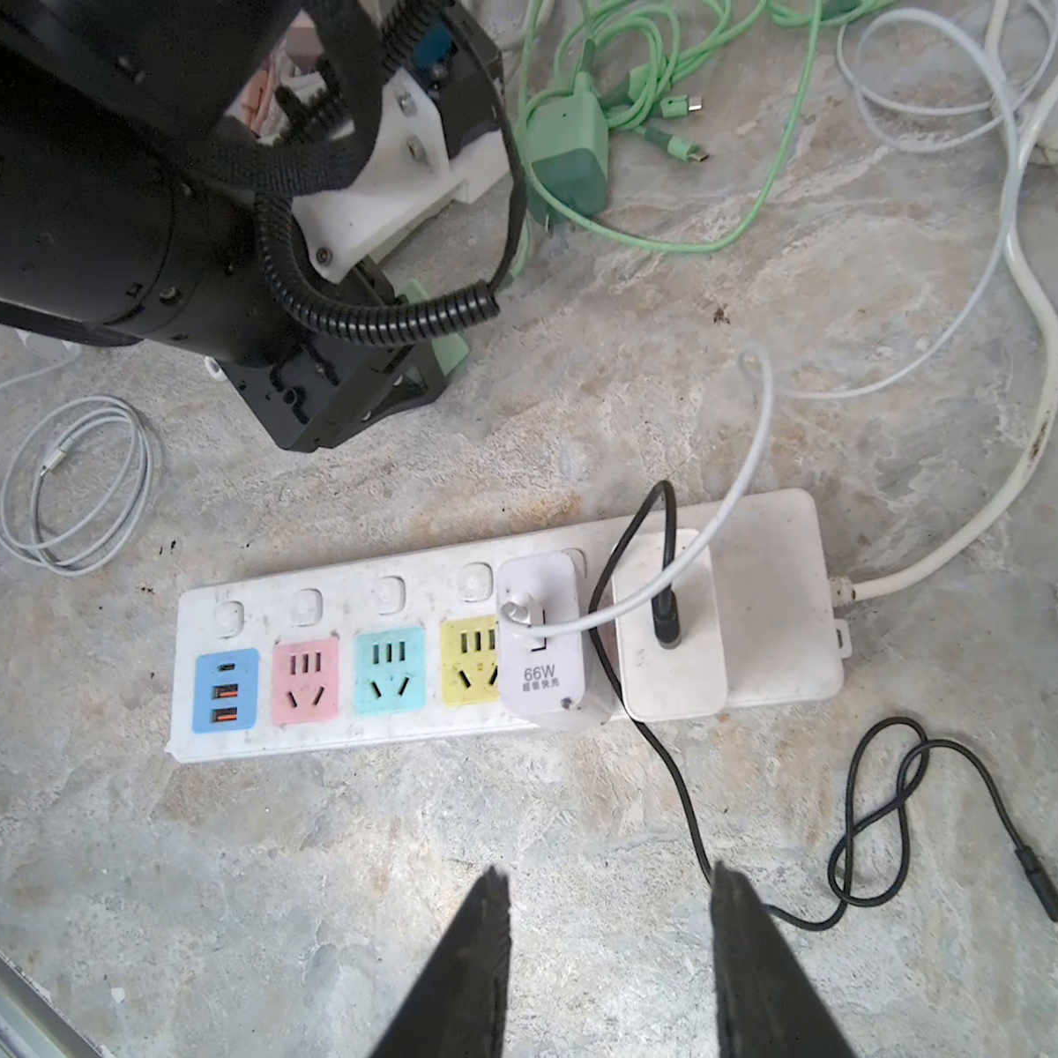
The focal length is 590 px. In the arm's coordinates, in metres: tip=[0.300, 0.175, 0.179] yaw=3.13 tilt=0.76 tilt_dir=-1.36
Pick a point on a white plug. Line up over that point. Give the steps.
White plug: pixel (542, 666)
Where the gripper would land: (697, 799)
Offset right in the image ≈ -0.042 m
Offset up in the image ≈ 0.044 m
Image right, in the arm's axes = (cos(yaw), sin(yaw)) = (cos(3.13), sin(3.13)) = (-1.000, 0.012)
Image up, in the arm's axes = (-sin(yaw), cos(yaw)) = (-0.012, -1.000)
Move = offset right × image right + offset up × image up = -0.042 × (-1.000, 0.012) + 0.044 × (-0.012, -1.000) = (0.041, -0.045) m
Goal = tip + move = (0.300, 0.175) + (0.041, -0.045) = (0.341, 0.130) m
Distance to move = √(0.041² + (-0.045)²) = 0.061 m
Lined up before moving (within 0.02 m)? 0.061 ≥ 0.02, so no
